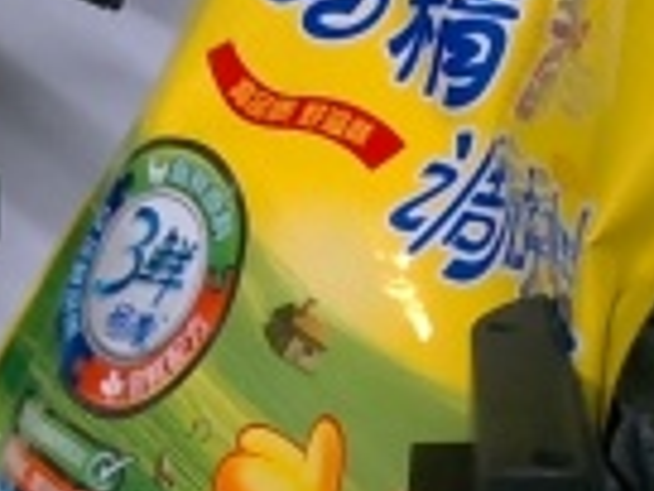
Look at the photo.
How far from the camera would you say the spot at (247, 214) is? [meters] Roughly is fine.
0.15 m
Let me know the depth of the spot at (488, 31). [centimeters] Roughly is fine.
12 cm
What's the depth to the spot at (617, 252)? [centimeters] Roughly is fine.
9 cm
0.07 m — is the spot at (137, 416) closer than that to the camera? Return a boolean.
False
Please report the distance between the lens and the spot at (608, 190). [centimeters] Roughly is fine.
8 cm
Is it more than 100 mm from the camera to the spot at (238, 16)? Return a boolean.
True
